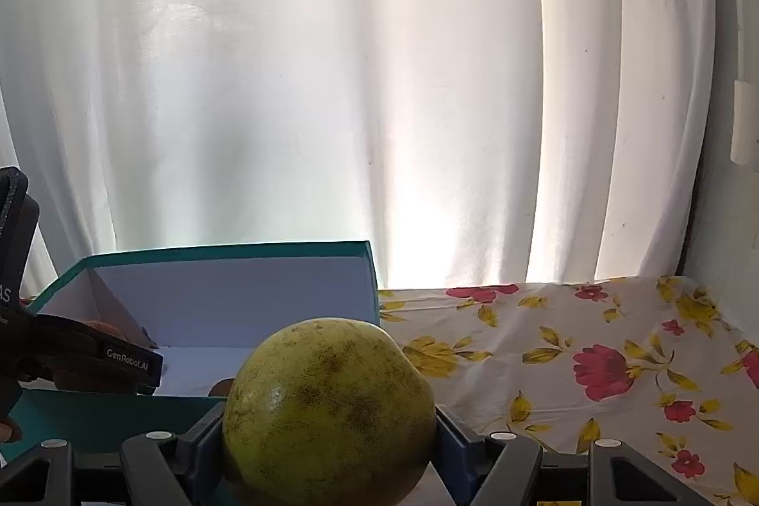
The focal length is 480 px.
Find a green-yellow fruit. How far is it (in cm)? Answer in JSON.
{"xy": [331, 415], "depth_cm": 10.1}
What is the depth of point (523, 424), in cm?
34.5
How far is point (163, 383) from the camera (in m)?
0.424
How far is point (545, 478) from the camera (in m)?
0.083
